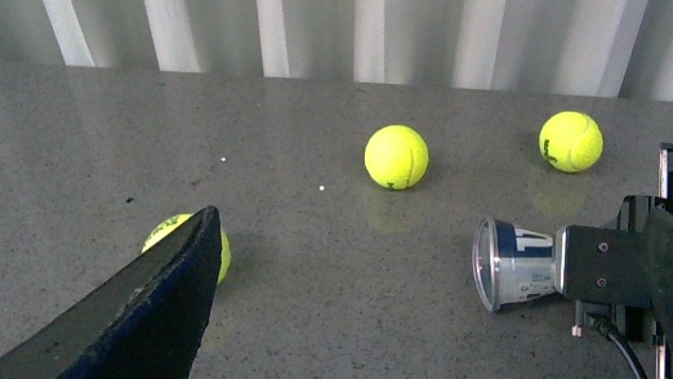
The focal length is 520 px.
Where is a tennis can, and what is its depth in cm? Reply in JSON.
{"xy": [517, 262], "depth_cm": 38.4}
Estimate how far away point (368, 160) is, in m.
0.541
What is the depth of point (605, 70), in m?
0.711
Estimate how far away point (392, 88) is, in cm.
75.5
